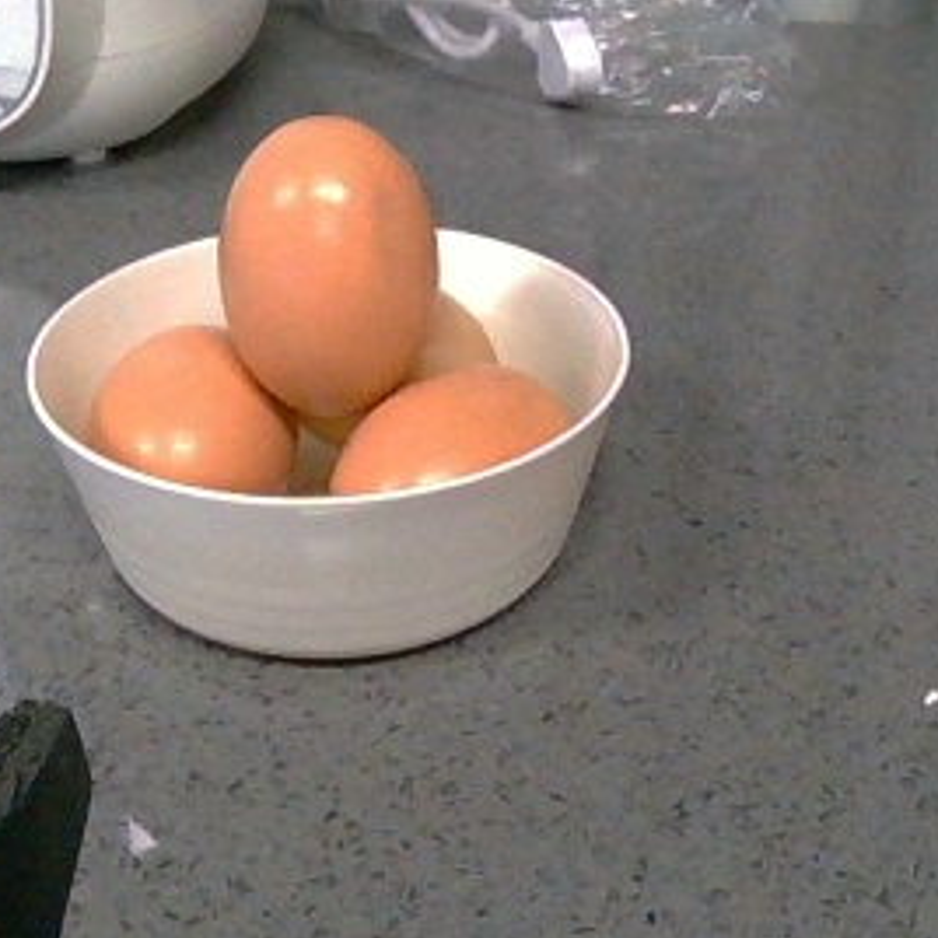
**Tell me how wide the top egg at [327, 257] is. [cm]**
4.2

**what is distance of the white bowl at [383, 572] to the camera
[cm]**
24.7

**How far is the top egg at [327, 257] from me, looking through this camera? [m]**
0.260

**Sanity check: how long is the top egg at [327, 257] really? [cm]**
5.9

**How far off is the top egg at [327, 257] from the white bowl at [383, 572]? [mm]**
60

